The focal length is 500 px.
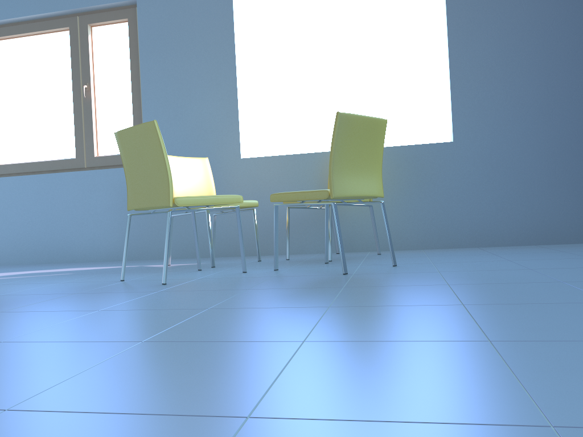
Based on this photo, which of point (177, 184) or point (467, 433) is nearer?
point (467, 433)

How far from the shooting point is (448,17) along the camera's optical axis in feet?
11.0

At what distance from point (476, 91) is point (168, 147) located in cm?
221

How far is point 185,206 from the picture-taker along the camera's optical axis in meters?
2.27

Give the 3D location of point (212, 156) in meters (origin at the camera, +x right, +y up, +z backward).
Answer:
(-0.58, 0.46, -3.71)

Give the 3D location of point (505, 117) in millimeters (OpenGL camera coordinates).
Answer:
(1398, 659, -3292)

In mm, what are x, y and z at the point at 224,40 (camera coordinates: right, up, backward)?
(-488, 1297, -3682)

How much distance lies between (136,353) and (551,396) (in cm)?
72

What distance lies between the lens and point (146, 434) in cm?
60

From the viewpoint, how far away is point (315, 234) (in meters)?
3.56

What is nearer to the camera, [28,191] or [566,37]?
[566,37]

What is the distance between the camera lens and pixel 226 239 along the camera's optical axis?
3.69 m

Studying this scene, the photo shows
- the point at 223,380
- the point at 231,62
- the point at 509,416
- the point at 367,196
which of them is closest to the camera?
the point at 509,416

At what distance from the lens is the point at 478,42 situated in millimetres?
3324

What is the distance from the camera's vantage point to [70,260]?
13.0ft

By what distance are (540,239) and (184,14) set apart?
295 centimetres

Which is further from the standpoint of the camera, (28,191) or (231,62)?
(28,191)

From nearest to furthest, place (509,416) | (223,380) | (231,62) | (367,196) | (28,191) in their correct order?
(509,416), (223,380), (367,196), (231,62), (28,191)

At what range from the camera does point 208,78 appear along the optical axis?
3709 millimetres

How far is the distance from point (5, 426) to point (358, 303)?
0.96 meters

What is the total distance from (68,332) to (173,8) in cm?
315

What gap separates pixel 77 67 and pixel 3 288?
2293 millimetres

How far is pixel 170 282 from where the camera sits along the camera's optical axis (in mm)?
2209
